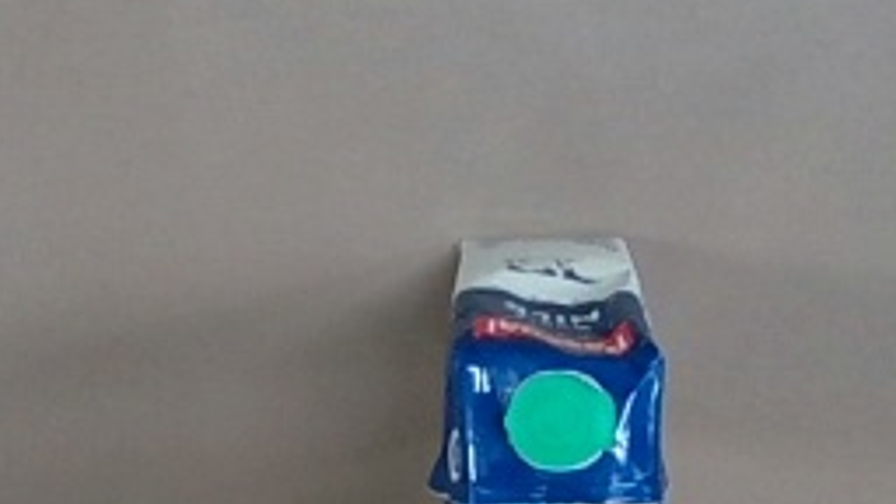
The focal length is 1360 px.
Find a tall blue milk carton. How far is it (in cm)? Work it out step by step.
Pixel: (547, 477)
Edges: (446, 402), (659, 402)
Span in the image = 659 - 446 = 213 px
Real span ~ 7.0 cm
Depth = focal length * real span / span in the image = 1360 * 7.0 / 213 = 44.7 cm
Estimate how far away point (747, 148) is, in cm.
61.2
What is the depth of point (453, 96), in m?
0.61
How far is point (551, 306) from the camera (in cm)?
50.8
